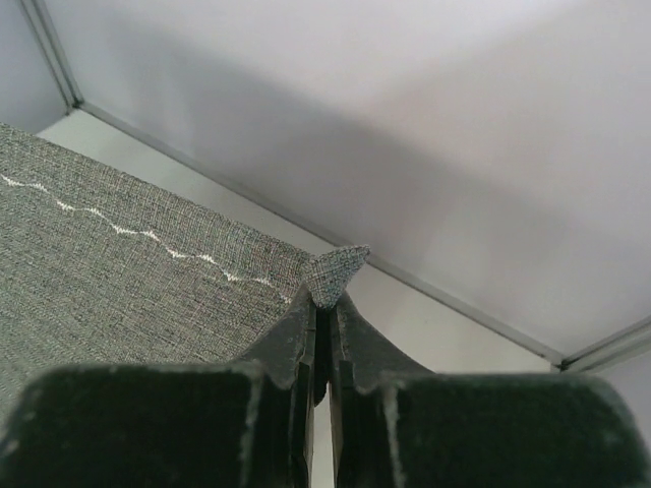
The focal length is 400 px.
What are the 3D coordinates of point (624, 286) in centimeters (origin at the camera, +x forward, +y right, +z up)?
(56.5, 42.5, -6.1)

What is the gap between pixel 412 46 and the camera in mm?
473

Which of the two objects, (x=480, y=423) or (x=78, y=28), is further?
(x=78, y=28)

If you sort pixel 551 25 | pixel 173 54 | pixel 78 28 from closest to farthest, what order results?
pixel 551 25 < pixel 173 54 < pixel 78 28

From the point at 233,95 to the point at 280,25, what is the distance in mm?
169

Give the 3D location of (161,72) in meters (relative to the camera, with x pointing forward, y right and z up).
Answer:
(0.718, -0.305, 0.312)

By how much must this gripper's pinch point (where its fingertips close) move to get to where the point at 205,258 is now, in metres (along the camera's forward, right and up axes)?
(0.012, -0.048, 0.011)

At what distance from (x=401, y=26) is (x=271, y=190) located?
42.5 centimetres

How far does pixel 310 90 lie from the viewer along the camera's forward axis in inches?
23.21

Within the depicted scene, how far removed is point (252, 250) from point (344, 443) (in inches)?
4.27

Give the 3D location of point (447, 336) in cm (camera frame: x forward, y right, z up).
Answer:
(70.8, 21.1, -16.5)

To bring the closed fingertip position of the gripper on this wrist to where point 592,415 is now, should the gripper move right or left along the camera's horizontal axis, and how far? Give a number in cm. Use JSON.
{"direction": "right", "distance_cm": 2.3}

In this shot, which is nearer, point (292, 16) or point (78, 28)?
point (292, 16)

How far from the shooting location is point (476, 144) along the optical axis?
0.523m

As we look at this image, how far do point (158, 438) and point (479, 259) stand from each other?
27.06 inches

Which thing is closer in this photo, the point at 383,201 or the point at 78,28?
the point at 383,201

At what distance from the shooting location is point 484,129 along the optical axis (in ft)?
1.648

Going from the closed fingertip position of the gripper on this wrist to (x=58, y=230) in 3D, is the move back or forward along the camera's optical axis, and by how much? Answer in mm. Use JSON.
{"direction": "forward", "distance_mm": 23}

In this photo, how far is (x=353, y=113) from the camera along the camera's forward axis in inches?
22.89

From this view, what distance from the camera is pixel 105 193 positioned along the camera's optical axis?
17.4 cm

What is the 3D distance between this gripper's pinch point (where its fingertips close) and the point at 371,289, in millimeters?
596

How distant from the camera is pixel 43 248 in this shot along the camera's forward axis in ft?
0.562

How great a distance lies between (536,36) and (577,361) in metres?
0.565

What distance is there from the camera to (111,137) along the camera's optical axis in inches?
33.32

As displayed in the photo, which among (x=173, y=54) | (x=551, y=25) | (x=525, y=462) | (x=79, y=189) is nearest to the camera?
(x=525, y=462)

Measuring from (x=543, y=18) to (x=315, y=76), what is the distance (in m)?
0.292

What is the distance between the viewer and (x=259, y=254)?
0.521ft
